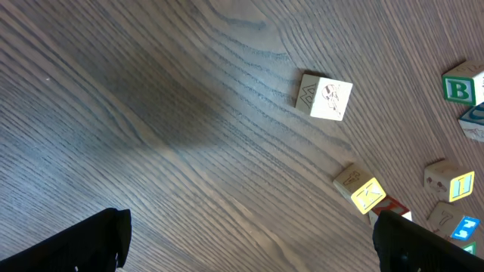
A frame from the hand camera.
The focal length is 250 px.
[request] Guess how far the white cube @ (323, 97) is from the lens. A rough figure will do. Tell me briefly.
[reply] Somewhere near 7 inches.
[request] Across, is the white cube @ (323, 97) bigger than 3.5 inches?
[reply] No.
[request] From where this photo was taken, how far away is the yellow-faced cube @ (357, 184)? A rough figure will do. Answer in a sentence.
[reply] I'd estimate 9 inches.
